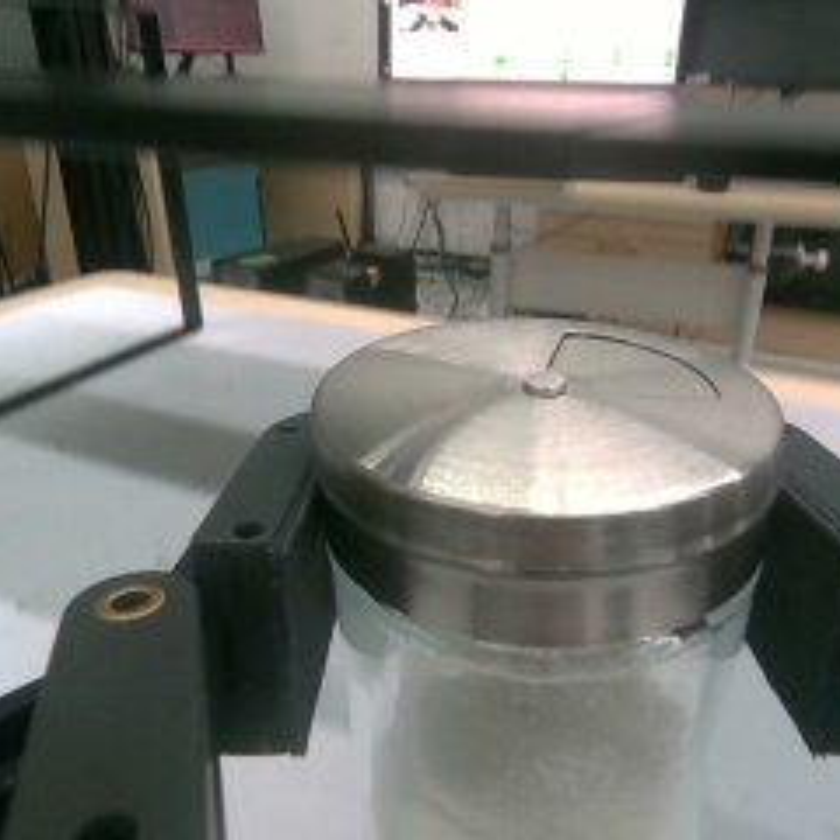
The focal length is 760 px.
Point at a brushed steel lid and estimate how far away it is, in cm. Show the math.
Location: (551, 449)
Edge pixels: (318, 460), (767, 505)
Apparent size = √((767 - 318)² + (505 - 460)²) = 451 px
Actual size ≈ 4.6 cm
Depth = focal length × actual size / apparent size = 760 × 4.6 / 451 = 7.8 cm
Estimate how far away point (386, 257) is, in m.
2.18
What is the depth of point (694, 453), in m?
0.08
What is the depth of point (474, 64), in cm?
170.5
